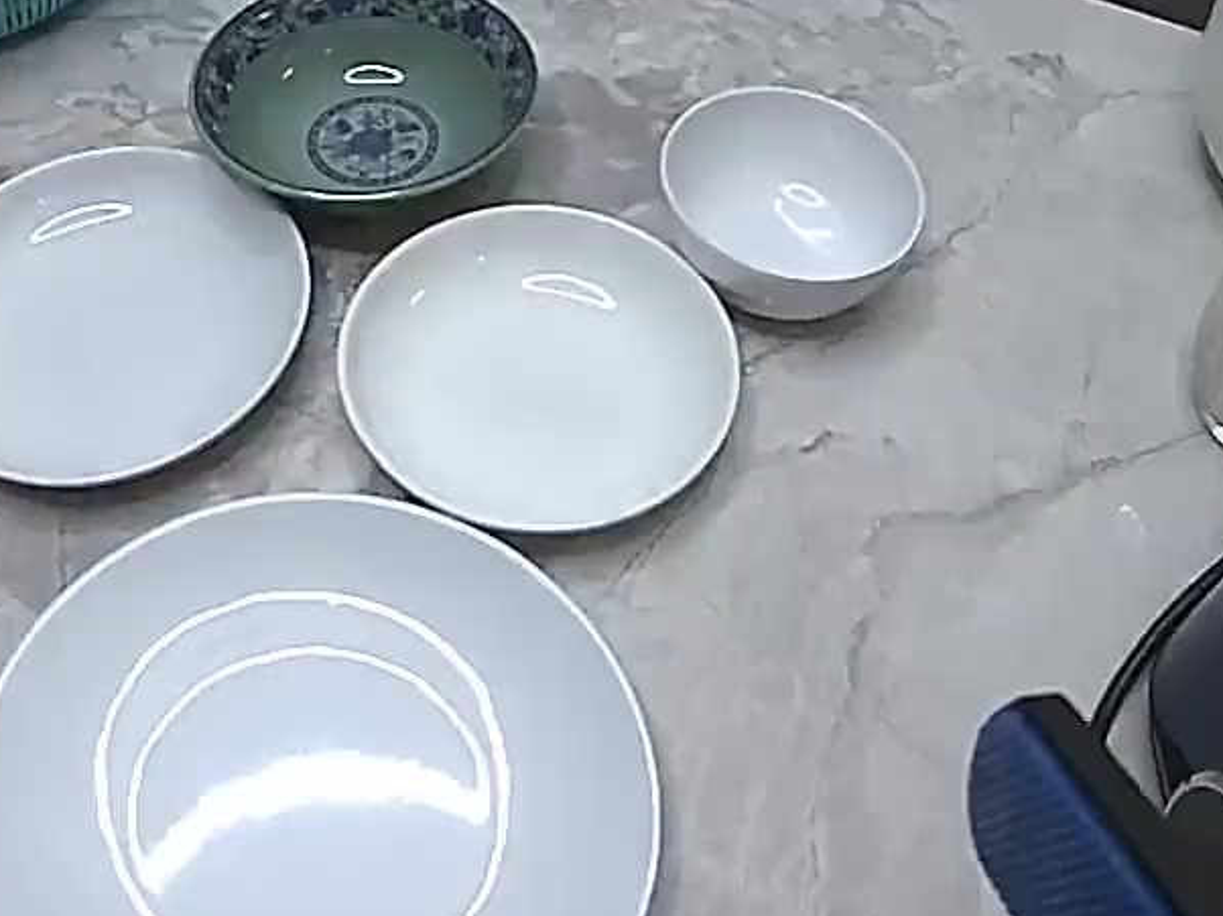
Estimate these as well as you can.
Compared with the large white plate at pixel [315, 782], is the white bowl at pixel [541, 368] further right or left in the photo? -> right
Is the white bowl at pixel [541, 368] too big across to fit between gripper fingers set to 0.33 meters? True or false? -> false
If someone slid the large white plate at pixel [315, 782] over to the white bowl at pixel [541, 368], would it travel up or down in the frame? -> up
